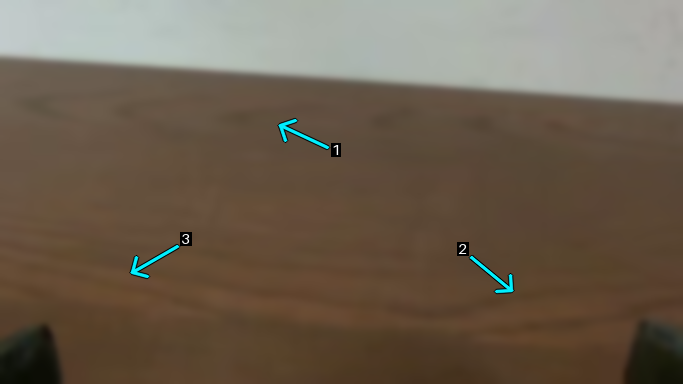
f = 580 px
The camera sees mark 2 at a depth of 357 mm.
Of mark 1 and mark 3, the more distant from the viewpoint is mark 1.
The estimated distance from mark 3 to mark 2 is 231 mm.
